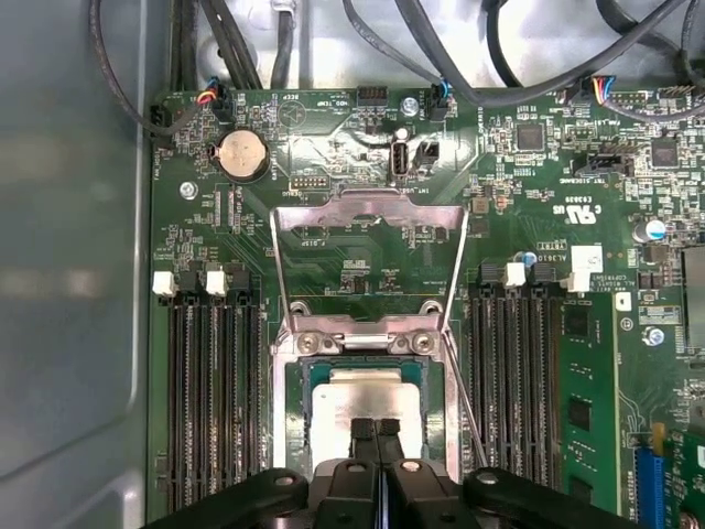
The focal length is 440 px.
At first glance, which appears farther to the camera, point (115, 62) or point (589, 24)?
point (589, 24)

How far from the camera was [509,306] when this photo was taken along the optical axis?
17.8 cm

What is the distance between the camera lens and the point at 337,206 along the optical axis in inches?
7.21

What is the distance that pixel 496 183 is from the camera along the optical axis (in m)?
0.19

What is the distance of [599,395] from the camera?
153 mm

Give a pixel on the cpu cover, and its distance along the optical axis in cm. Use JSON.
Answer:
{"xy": [368, 208], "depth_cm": 18.1}

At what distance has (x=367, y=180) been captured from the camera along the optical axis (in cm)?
18.6

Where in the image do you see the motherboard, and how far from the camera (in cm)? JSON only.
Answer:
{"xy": [528, 200], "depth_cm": 18.5}

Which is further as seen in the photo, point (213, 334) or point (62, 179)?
point (213, 334)

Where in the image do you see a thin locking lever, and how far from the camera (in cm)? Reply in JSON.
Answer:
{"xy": [465, 402], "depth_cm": 17.8}

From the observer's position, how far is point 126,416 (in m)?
0.17

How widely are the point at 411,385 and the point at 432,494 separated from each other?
66 mm

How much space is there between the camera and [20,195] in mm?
115

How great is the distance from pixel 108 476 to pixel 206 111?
0.15m

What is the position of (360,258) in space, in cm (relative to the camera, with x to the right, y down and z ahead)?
(0.5, -0.5, 18.4)

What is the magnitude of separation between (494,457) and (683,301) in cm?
10.4

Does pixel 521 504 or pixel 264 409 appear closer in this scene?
pixel 521 504

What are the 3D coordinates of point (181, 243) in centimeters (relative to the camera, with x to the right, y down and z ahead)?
(-7.1, -1.1, 18.4)

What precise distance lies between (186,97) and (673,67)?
216mm

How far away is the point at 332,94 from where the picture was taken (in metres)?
0.19
